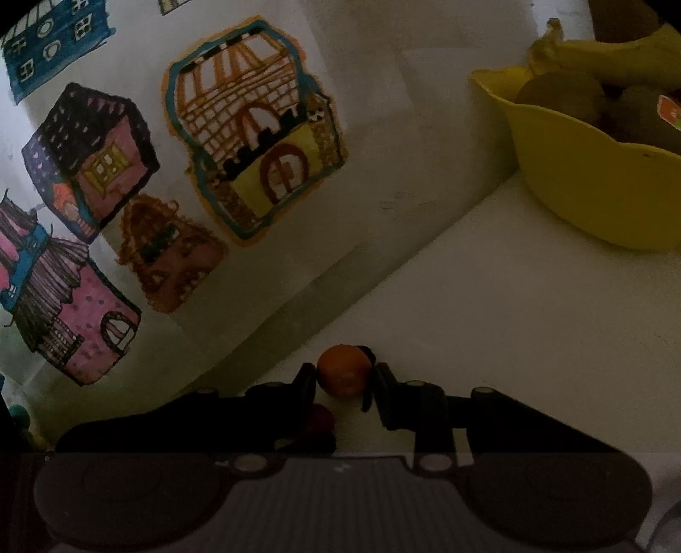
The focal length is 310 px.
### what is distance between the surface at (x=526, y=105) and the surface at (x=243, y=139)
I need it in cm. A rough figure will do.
15 centimetres

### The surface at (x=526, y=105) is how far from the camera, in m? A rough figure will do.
0.12 metres

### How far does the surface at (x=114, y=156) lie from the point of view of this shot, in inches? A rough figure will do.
4 inches

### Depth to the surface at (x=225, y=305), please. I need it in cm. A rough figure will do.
18 centimetres

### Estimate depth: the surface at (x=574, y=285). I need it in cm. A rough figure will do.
14 centimetres

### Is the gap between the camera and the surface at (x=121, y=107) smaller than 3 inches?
no

